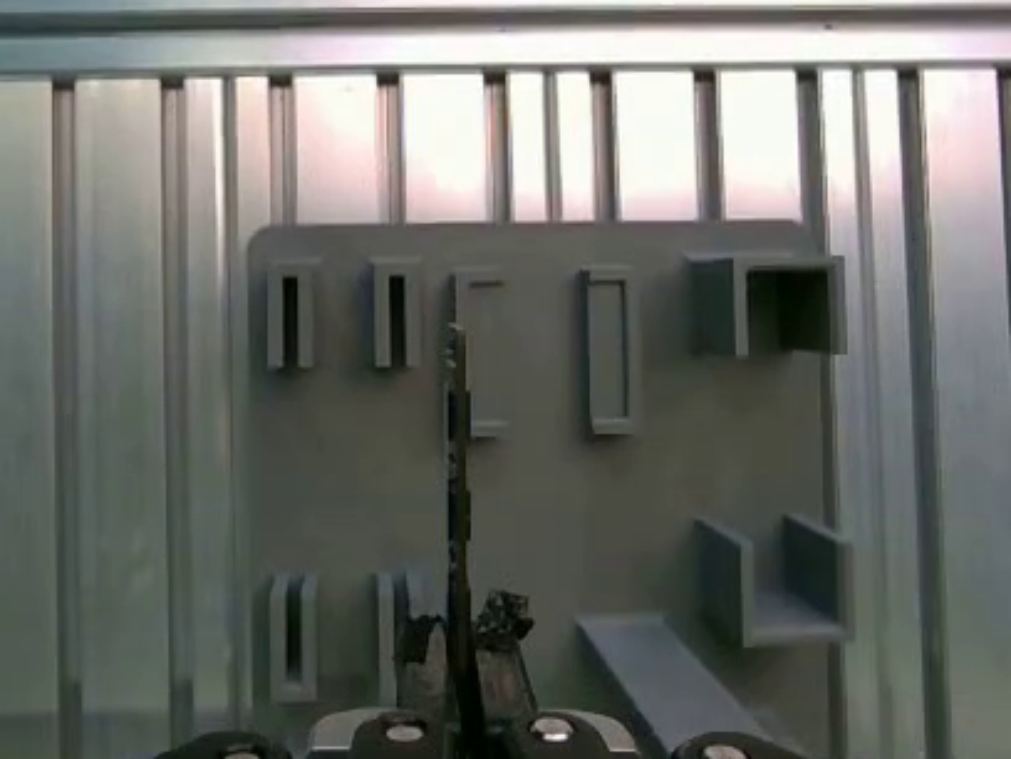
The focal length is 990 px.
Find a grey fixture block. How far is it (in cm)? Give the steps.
Position in the image: (801, 608)
Edge pixels: (700, 584), (849, 580)
Span in the image = sqrt((849 - 700)**2 + (584 - 580)**2) = 149 px
Physical span ~ 4.9 cm
Distance = focal length * physical span / span in the image = 990 * 4.9 / 149 = 32.6 cm
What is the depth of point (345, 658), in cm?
34.6
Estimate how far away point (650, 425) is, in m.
0.35
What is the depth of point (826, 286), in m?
0.32
